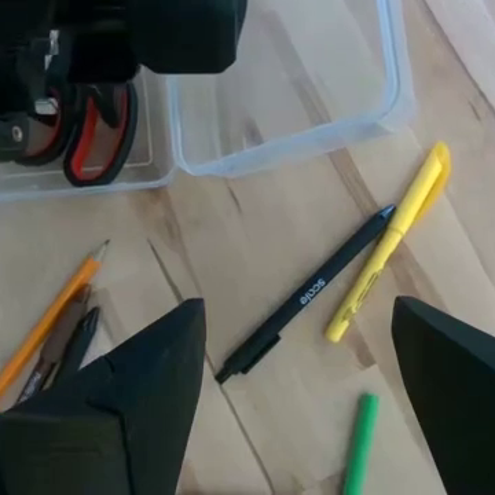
Question: how far is the yellow pen near (429, 180) away from the gripper tips
Answer: The distance separating the yellow pen near (429, 180) from the fingertips is 7.7 inches.

Question: How far in front of the end effector tip, along its axis, is the orange pencil?
Answer: The orange pencil lies ahead of the gripper tips, along the gripper axis, by 5.4 inches.

Question: If the hand keeps moving straight where it points, how far until the fingertips are level with the black pen near (249, 352)?
Answer: The black pen near (249, 352) lies ahead of the gripper tips, along the gripper axis, by 4.8 inches.

Question: If I wanted my jaws lined up with the green pen near (362, 439), how far would I slide sideways?
Answer: The sideways correction needed to align the end effector with the green pen near (362, 439) is 1.8 inches right.

Question: how much sideways and how much vertical for the gripper to target the black pen near (249, 352)
Answer: The end effector points straight at the black pen near (249, 352) after shifting 0.8 inches left and 3.5 inches down.

Question: Before grasping the orange pencil, does the gripper need to go left?
Answer: yes

